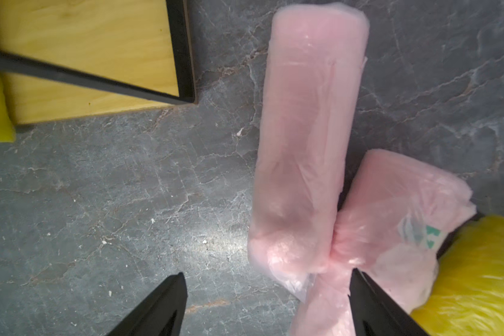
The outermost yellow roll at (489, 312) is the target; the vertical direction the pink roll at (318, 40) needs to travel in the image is down.
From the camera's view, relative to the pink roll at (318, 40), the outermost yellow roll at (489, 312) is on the right.
